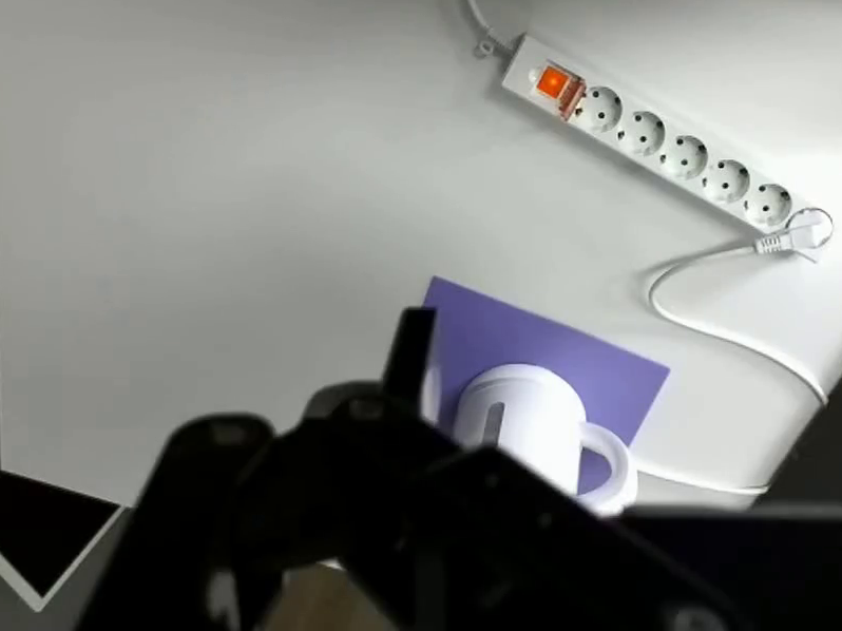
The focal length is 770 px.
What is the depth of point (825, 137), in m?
0.676
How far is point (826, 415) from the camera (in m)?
0.775
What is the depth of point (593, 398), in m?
0.815
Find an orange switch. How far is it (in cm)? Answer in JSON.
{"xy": [555, 78], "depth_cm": 65.9}
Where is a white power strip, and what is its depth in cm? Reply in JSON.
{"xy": [705, 165], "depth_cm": 68.0}
